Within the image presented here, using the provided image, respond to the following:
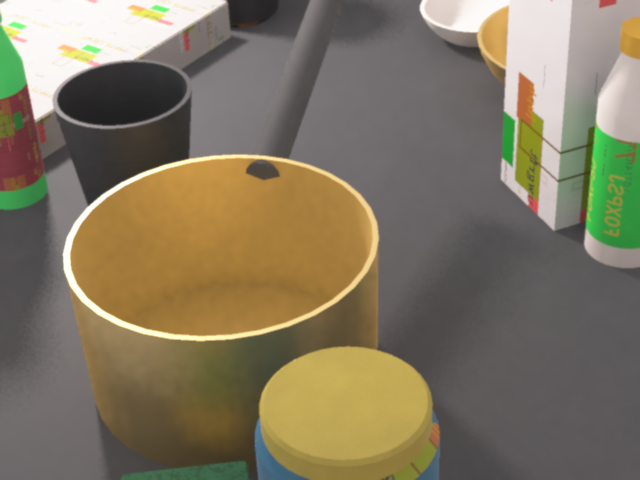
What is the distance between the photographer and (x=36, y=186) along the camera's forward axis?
0.904 metres

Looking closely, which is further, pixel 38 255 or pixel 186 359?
pixel 38 255

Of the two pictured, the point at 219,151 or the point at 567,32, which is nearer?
the point at 567,32

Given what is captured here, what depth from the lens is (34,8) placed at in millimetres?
1089

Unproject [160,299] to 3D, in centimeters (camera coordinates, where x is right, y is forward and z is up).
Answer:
(-9.9, 80.3, -3.7)

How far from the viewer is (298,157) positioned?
3.090 ft

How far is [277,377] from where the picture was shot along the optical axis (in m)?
0.599

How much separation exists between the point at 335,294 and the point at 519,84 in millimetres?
189

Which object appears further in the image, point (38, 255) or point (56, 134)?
point (56, 134)

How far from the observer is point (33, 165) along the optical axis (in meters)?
0.895

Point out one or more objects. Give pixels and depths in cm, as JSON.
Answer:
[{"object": "cup", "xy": [118, 105], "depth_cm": 87.1}, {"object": "bowl", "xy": [459, 18], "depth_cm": 110.1}]

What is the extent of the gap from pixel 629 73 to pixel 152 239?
0.978ft

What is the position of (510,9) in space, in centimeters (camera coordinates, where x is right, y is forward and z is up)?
(12.2, 82.8, 14.8)

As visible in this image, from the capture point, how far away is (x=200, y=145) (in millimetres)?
961

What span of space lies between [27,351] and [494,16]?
459 millimetres

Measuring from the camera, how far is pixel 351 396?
23.07 inches

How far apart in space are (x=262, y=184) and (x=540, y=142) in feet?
0.626

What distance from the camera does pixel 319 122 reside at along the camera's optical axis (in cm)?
98.1
